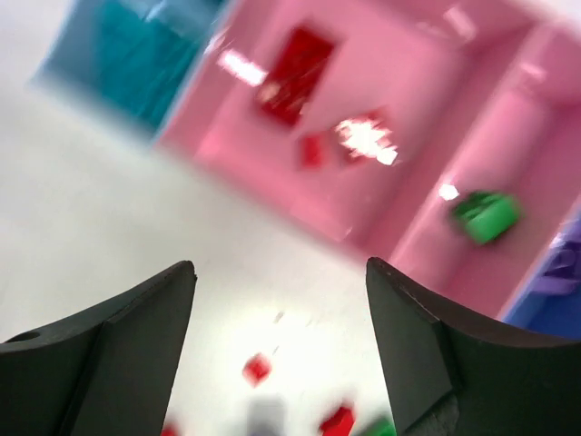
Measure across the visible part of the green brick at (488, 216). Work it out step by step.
Physical size ≈ 3.7 cm
Edge pixels: (469, 193), (503, 233)
Size in pixels = sqrt((503 - 469)^2 + (233 - 193)^2) = 52 px
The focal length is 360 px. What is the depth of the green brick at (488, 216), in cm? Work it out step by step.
Depth = focal length * physical size / size in pixels = 360 * 3.7 / 52 = 25.6 cm
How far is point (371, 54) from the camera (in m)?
0.254
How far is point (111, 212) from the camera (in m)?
0.274
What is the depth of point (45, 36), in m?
0.257
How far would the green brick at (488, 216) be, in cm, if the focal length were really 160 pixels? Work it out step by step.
Depth = focal length * physical size / size in pixels = 160 * 3.7 / 52 = 11.4 cm
